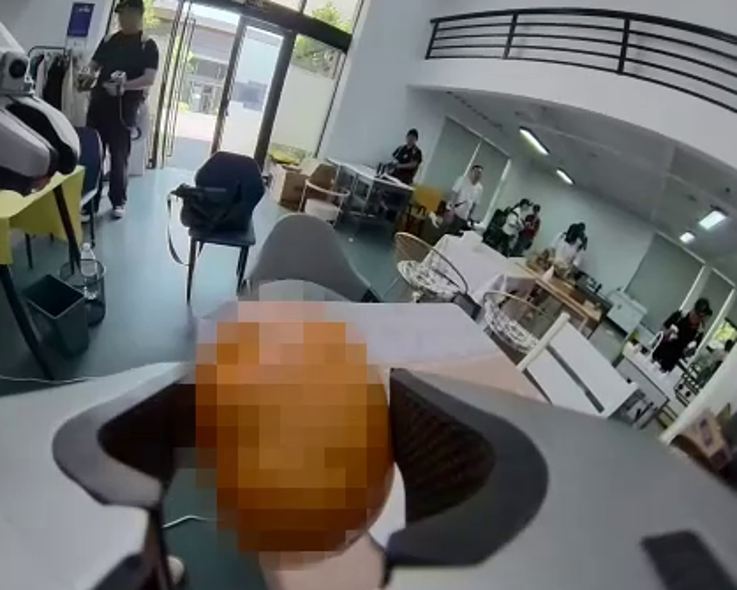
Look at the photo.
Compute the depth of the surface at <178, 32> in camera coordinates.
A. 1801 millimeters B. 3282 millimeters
A. 1801 millimeters

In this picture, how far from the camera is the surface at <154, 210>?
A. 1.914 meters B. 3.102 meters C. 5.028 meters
A. 1.914 meters

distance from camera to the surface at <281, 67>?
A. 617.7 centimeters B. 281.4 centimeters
B. 281.4 centimeters

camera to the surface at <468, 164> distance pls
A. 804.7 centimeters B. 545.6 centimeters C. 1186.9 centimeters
B. 545.6 centimeters

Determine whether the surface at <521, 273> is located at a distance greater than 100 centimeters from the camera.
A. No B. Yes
B. Yes

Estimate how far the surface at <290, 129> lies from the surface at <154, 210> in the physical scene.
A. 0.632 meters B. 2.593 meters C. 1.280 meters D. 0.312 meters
B. 2.593 meters

